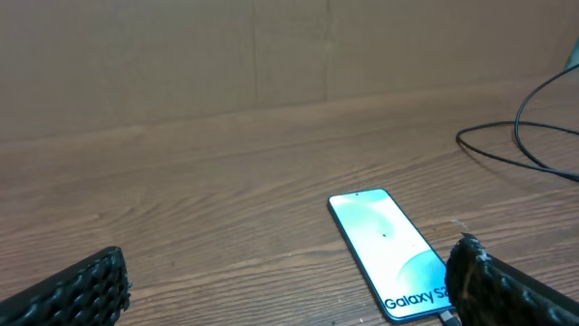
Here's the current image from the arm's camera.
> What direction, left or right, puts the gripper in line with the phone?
right
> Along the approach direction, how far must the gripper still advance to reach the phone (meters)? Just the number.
0.142
